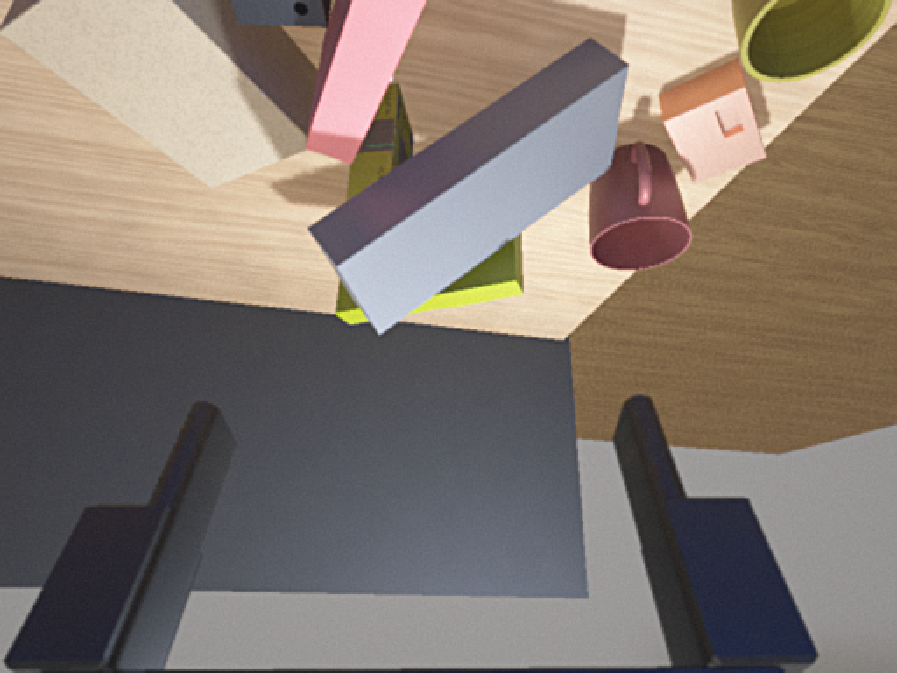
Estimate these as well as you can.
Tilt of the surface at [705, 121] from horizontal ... 1 degree
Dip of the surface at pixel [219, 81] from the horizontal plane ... 0 degrees
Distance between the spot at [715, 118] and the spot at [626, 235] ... 5.7 in
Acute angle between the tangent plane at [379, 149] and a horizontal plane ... 90 degrees
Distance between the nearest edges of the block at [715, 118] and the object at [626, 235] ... 0.4 in
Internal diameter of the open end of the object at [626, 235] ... 3.4 in
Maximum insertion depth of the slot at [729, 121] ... 0.3 in
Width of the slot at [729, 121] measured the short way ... 0.6 in
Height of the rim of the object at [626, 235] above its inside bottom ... 3.4 in
